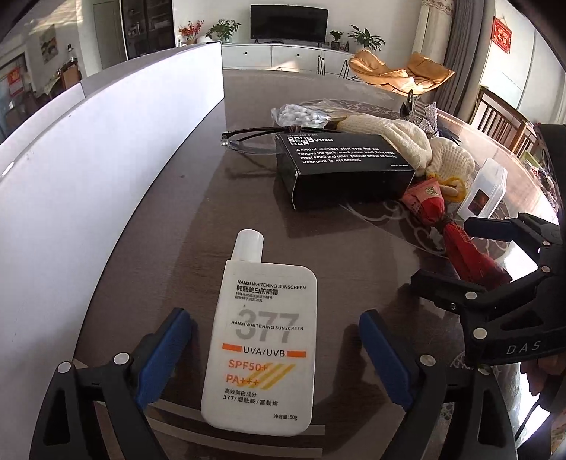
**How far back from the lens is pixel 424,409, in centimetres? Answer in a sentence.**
The distance between the lens and pixel 424,409 is 4.2 centimetres.

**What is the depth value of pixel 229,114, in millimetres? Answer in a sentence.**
Pixel 229,114 has a depth from the camera of 265 millimetres.

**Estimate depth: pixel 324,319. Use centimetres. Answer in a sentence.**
The z-distance from the camera to pixel 324,319 is 11.4 centimetres.

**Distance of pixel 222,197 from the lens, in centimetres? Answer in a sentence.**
The distance between the lens and pixel 222,197 is 16.6 centimetres.

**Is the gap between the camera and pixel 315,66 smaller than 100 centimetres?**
no

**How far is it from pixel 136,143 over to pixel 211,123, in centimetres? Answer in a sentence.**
A string stretched from pixel 136,143 to pixel 211,123 would measure 12.8 centimetres.

